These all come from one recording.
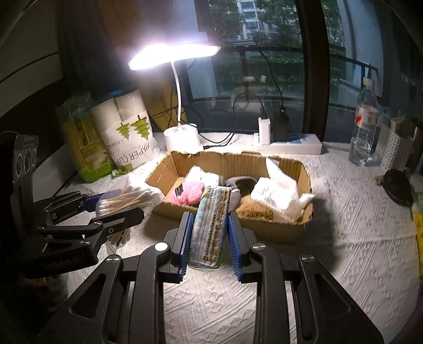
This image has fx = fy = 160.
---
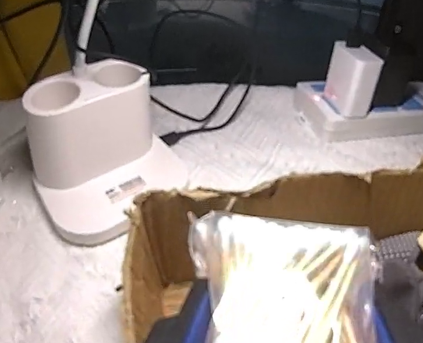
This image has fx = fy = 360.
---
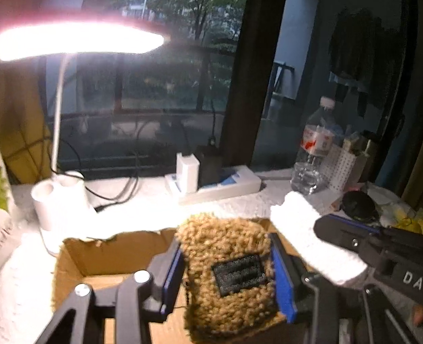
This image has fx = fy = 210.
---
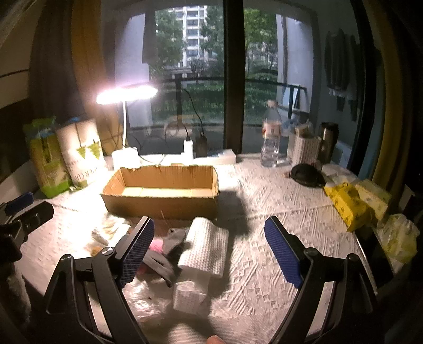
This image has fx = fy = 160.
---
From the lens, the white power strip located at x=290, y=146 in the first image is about 14.6 inches away.
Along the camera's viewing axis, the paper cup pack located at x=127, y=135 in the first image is 14.8 inches out.
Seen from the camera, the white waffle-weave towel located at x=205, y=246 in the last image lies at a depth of 9.3 inches.
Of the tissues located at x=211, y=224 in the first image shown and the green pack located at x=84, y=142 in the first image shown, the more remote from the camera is the green pack.
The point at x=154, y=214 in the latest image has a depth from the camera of 12.8 inches.
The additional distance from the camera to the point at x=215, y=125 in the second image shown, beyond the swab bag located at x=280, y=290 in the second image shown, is 8.3 inches.
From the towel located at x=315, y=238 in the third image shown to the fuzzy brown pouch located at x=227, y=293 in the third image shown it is 3.9 inches.
